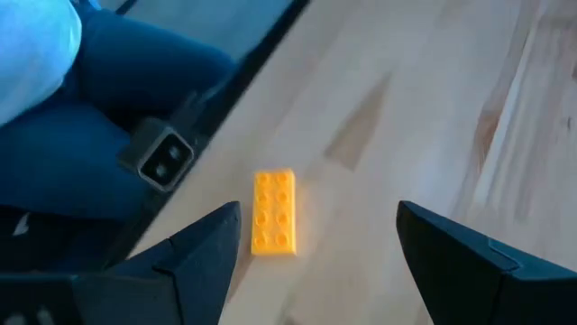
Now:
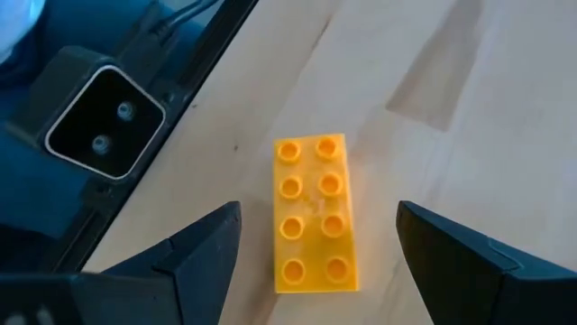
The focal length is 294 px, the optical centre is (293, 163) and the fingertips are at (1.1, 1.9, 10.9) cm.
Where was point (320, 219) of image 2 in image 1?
[276, 215]
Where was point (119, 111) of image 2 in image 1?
[170, 151]
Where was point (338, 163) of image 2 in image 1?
[287, 187]
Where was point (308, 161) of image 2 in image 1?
[272, 185]
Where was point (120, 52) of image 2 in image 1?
[173, 120]
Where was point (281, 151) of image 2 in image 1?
[259, 179]
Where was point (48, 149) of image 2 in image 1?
[139, 173]
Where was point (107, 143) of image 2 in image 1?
[163, 170]
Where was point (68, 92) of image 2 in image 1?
[151, 144]
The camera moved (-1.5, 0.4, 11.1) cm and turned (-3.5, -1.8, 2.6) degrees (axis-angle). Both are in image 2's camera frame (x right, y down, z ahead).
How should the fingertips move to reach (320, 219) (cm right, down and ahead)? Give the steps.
In image 1: (276, 215)
Lens distortion: small
Without the rotation = (276, 215) rotated by (3.5, 1.8, -2.6) degrees = (287, 197)
Parallax in x = 287 − 320 = -33 px
Pixels from centre = 287 − 293 = -6 px
Depth = (focal length × move right − pixels from centre × move ahead) ÷ parallax = (294 × (-1.5) − (-6) × 11.1) ÷ (-33) = (-441 − (-66.6)) ÷ (-33) = -374.4 ÷ (-33) = 11.3 cm
Right of the camera = (x − centre x) × depth ÷ focal length = (320 − 293) × 11.3 ÷ 294 = 1.0 cm
Down from the camera = (y − centre y) × depth ÷ focal length = (219 − 163) × 11.3 ÷ 294 = 2.2 cm
From the fingertips = (right, down, depth) − fingertips = (1.0, 2.2, 11.3) − (1.1, 1.9, 10.9) = (-0.1, 0.3, 0.4) cm
If I closed now, would that point be between the fingertips? yes
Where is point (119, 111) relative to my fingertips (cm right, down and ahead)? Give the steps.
In image 1: (170, 151)
Lens distortion: small
Without the rotation = (170, 151) rotated by (3.5, 1.8, -2.6) degrees = (179, 139)
Parallax in x = 179 − 119 = 60 px
Pixels from centre = 179 − 293 = -114 px
Depth = (focal length × move right − pixels from centre × move ahead) ÷ parallax = (294 × (-1.5) − (-114) × 11.1) ÷ 60 = (-441 − (-1265.4)) ÷ 60 = 824.4 ÷ 60 = 13.7 cm
Right of the camera = (x − centre x) × depth ÷ focal length = (119 − 293) × 13.7 ÷ 294 = -8.1 cm
Down from the camera = (y − centre y) × depth ÷ focal length = (111 − 163) × 13.7 ÷ 294 = -2.4 cm
From the fingertips = (right, down, depth) − fingertips = (-8.1, -2.4, 13.7) − (1.1, 1.9, 10.9) = (-9.2, -4.3, 2.8) cm
If I closed now, would that point be between the fingertips? no
